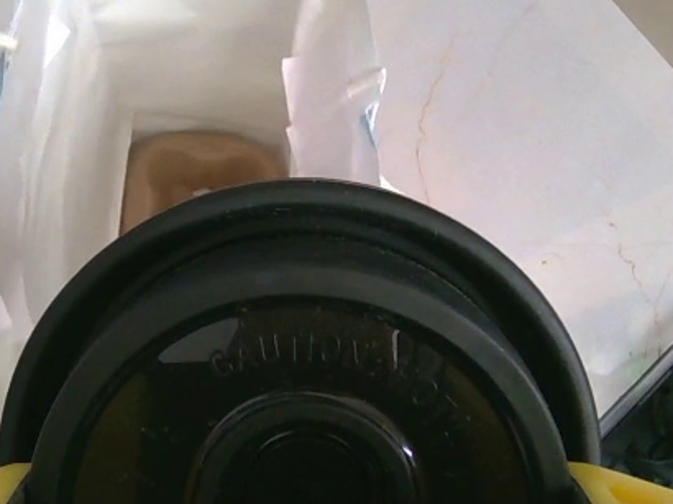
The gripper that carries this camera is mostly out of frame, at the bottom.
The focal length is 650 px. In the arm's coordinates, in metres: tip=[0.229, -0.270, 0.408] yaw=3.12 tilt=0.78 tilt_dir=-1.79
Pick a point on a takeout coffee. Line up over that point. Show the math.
Takeout coffee: at (296, 426)
Spot straight below the gripper: (299, 500)
Gap right in the picture ~ -0.002 m
Gap up in the picture ~ 0.010 m
Picture right, in the arm's axes = (cos(yaw), sin(yaw)) = (cos(3.12), sin(3.12)) = (-1.000, 0.022)
Picture up, in the arm's axes = (-sin(yaw), cos(yaw)) = (-0.022, -1.000)
Move = gap right * picture right + gap up * picture up = -0.002 * (-1.000, 0.022) + 0.010 * (-0.022, -1.000) = (0.002, -0.010) m
Goal = tip + move = (0.229, -0.270) + (0.002, -0.010) = (0.231, -0.280) m
Distance to move = sqrt(0.002**2 + (-0.010)**2) = 0.010 m
Already lined up (within 0.02 m)? 0.010 < 0.02, so yes
